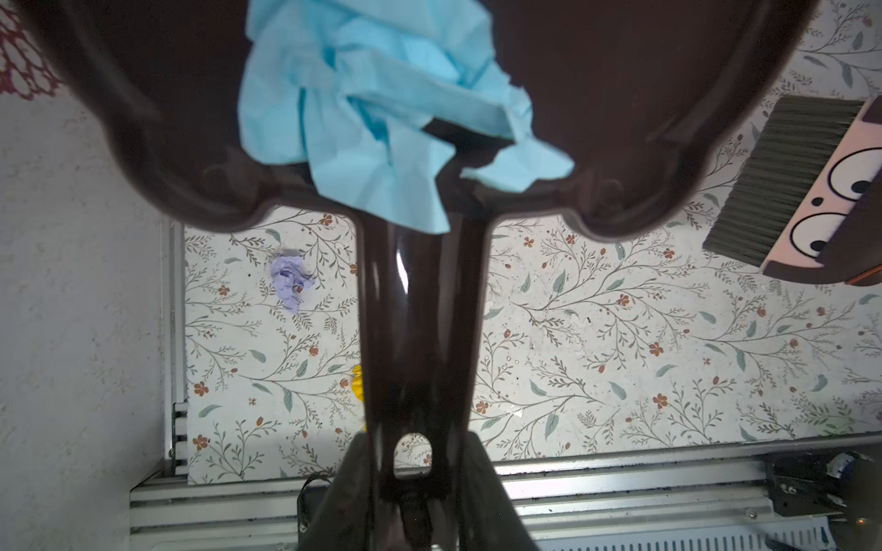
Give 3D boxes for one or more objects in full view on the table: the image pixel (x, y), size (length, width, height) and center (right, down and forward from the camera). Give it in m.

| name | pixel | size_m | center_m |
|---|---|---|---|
| crumpled purple paper | [288, 274] | [0.068, 0.044, 0.024] | [-0.194, 0.007, 0.393] |

